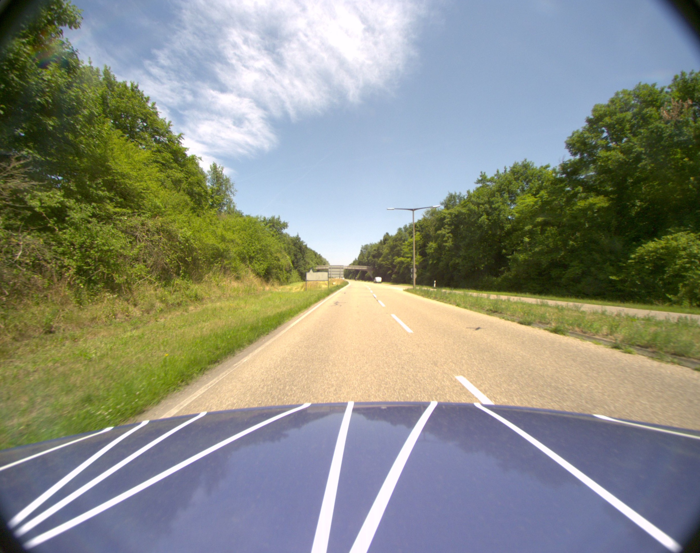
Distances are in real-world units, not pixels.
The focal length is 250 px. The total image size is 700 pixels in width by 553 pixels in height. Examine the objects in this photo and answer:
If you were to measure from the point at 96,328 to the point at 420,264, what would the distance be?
196 feet

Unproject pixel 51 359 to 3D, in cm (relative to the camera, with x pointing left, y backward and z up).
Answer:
(647, -530, -174)

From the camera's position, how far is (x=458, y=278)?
126 feet

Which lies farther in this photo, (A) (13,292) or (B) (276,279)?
(B) (276,279)

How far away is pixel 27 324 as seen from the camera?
5.91 m

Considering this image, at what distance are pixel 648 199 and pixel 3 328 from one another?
35583 mm

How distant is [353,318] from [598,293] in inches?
795

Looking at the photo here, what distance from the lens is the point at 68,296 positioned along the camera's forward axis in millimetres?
7496

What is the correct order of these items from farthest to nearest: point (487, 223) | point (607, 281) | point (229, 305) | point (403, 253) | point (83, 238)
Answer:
point (403, 253) > point (487, 223) > point (607, 281) > point (229, 305) > point (83, 238)

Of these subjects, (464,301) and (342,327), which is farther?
(464,301)

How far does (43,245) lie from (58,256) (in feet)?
1.37

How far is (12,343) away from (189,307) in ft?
18.9

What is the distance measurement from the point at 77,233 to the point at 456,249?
130 feet

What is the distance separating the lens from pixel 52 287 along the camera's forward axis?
7.19 m

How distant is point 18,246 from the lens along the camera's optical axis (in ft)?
21.7

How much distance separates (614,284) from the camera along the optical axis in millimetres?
17263

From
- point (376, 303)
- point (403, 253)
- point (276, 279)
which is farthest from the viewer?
point (403, 253)

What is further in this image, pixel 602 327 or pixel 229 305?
pixel 229 305

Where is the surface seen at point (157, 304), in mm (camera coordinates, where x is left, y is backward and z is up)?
(7780, -9845, -1034)

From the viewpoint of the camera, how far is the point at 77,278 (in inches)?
330

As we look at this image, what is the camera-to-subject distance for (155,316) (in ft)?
30.4

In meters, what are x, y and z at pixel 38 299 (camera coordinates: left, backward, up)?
(8.24, -6.47, -0.52)

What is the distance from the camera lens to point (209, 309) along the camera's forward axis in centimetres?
1179
